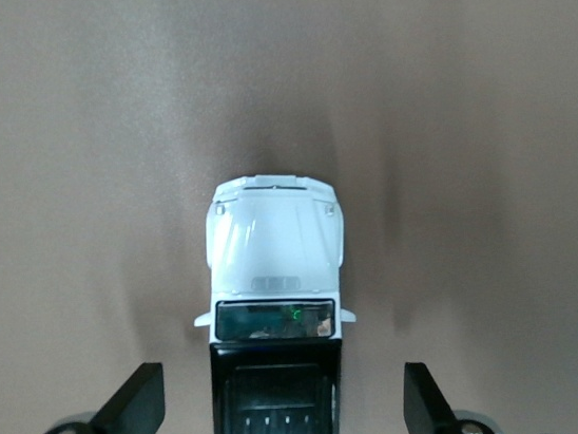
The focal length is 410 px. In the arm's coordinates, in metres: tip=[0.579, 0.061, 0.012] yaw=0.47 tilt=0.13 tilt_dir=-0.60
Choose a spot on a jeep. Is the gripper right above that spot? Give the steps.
Jeep: at (274, 317)
Spot straight below the gripper: (284, 371)
Gap right in the image ≈ -0.002 m
Gap up in the image ≈ 0.035 m
Image right, in the arm's axes = (cos(yaw), sin(yaw)) = (cos(0.47), sin(0.47)) = (0.892, 0.453)
Image up, in the arm's axes = (-sin(yaw), cos(yaw)) = (-0.453, 0.892)
Move = gap right × image right + gap up × image up = -0.002 × (0.892, 0.453) + 0.035 × (-0.453, 0.892) = (-0.018, 0.030) m
Target = tip + move = (0.579, 0.061) + (-0.018, 0.030) = (0.561, 0.091) m
Distance to move = √((-0.018)² + 0.030²) = 0.035 m
Lined up (within 0.02 m)? 0.035 ≥ 0.02, so no
